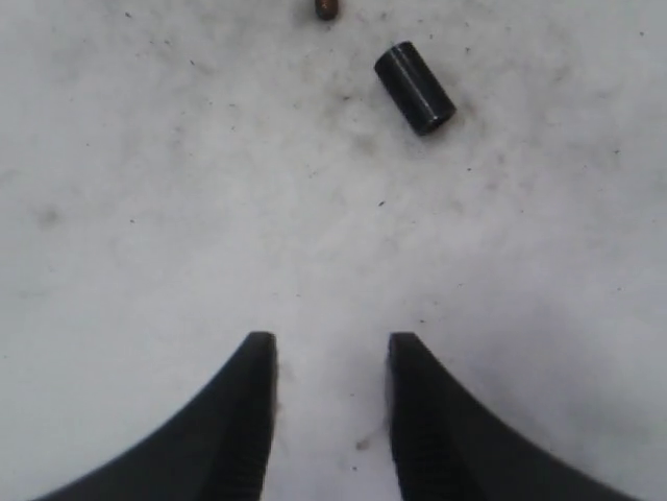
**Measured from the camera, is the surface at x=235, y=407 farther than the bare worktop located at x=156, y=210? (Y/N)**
N

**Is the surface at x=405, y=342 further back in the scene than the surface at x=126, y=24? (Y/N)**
N

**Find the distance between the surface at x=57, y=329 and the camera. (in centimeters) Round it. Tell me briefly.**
21 centimetres or so.

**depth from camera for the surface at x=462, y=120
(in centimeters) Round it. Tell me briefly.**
21 centimetres, roughly.

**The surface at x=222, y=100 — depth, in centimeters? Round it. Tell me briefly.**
Depth: 22 centimetres.

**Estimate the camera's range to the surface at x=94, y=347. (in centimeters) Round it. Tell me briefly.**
Around 21 centimetres.

